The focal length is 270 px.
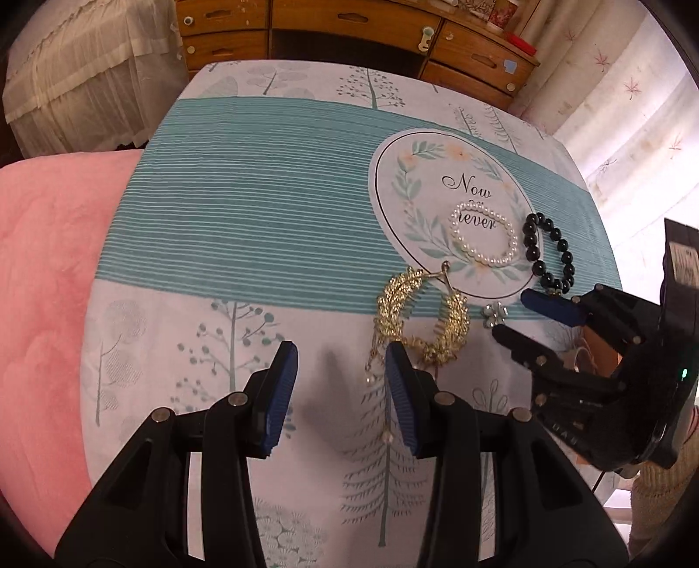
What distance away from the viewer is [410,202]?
0.725 ft

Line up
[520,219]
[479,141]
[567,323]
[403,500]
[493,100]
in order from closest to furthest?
[403,500] → [567,323] → [520,219] → [479,141] → [493,100]

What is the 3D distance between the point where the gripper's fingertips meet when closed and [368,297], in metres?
0.061

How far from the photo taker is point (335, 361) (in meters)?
0.167

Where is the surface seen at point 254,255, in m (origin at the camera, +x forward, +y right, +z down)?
(0.184, -0.063, -0.013)

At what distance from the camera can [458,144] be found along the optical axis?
268 millimetres

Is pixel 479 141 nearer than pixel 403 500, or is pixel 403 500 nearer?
pixel 403 500

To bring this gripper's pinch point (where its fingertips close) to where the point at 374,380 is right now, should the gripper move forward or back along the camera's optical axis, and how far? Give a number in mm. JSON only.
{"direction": "forward", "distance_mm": 35}

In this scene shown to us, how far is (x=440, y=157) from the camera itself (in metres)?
0.252

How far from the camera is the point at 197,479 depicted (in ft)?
0.397

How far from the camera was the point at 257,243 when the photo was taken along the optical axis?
187 mm

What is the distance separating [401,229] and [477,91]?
2.782 feet

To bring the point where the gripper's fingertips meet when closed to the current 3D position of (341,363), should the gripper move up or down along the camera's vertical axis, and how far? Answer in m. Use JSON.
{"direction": "down", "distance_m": 0.023}

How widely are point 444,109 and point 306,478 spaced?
421mm

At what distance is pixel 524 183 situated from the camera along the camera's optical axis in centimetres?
27.0

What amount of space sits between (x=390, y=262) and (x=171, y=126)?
10.77 inches

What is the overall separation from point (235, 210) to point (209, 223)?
0.023m

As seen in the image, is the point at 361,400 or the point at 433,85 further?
the point at 433,85

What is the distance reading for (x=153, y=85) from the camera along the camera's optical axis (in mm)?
615

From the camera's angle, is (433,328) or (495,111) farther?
(495,111)

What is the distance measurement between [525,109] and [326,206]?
2.882 feet

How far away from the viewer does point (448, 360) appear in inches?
7.00

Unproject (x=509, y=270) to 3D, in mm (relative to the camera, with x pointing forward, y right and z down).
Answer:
(216, 156, -4)

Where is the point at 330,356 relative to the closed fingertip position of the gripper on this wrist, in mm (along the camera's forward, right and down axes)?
(37, -8, 18)

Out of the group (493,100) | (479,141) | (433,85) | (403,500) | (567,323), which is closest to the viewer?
(403,500)

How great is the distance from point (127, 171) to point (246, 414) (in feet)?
1.561

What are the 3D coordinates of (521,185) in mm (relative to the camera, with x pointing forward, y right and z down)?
(267, 223, -110)
